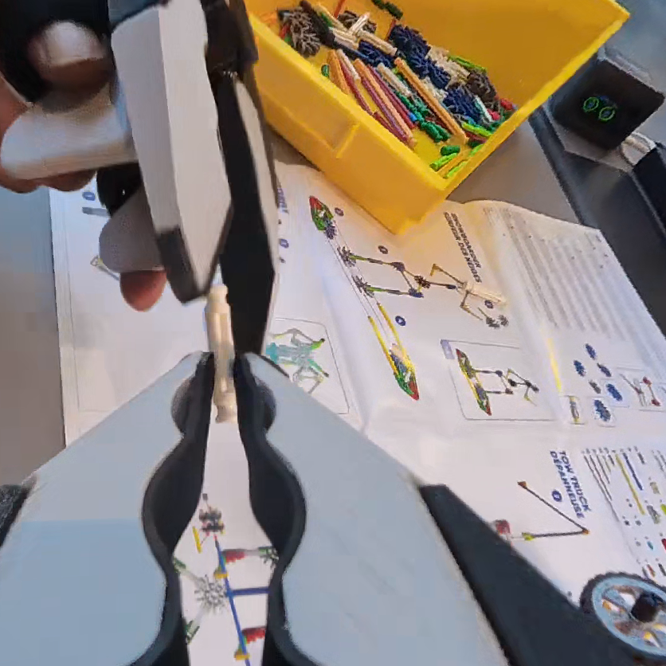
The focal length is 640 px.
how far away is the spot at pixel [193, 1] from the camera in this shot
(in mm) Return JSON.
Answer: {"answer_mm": 177}
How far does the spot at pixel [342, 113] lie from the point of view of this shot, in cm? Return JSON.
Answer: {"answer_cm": 39}
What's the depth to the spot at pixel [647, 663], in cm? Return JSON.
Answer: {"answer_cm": 26}
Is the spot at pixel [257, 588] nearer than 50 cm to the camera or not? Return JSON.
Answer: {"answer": true}
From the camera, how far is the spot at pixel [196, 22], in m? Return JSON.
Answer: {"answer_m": 0.17}
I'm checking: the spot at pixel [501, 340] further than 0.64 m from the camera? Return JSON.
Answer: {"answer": false}
